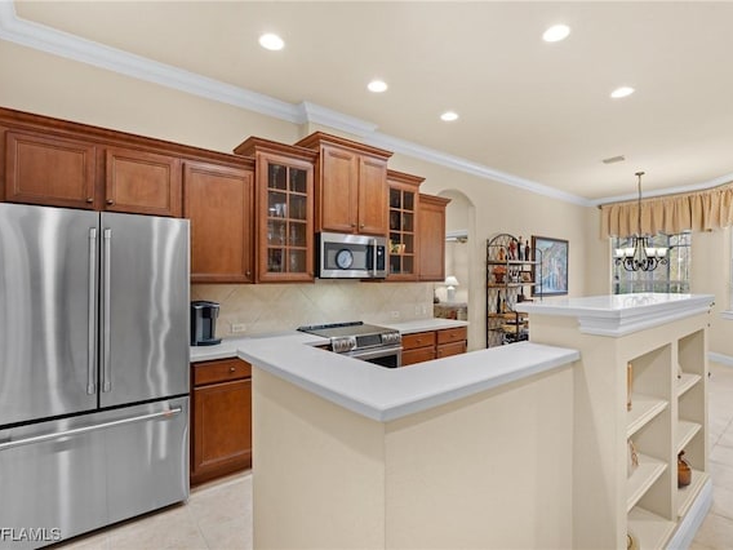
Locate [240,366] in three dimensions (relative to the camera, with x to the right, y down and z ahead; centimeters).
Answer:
(-87, 63, 276)

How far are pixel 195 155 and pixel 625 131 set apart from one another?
4131mm

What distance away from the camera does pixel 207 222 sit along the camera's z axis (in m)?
2.88

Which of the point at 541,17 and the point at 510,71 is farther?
the point at 510,71

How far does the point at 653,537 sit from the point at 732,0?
2.84 meters

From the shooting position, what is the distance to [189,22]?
2.43 m

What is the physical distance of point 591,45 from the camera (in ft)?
8.25

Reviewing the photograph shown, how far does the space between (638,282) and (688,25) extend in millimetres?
5965

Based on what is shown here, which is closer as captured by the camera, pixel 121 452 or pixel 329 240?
pixel 121 452

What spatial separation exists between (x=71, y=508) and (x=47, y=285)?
1.17 meters

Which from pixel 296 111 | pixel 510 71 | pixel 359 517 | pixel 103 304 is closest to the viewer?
pixel 359 517

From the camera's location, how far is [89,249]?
85.1 inches

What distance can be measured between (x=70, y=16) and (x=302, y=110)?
163cm

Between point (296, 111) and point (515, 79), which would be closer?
point (515, 79)

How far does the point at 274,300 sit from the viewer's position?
348cm

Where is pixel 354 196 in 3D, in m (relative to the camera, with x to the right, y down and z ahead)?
(-0.10, -0.70, 3.53)

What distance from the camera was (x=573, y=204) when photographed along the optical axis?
285 inches

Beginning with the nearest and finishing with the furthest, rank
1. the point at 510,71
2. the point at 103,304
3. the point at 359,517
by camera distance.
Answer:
1. the point at 359,517
2. the point at 103,304
3. the point at 510,71

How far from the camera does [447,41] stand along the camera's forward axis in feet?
8.30

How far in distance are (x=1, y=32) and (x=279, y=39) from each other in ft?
5.40

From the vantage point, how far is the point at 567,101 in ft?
10.9

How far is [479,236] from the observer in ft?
17.8

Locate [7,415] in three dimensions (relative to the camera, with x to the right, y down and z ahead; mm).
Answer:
(-1734, 678, 1983)
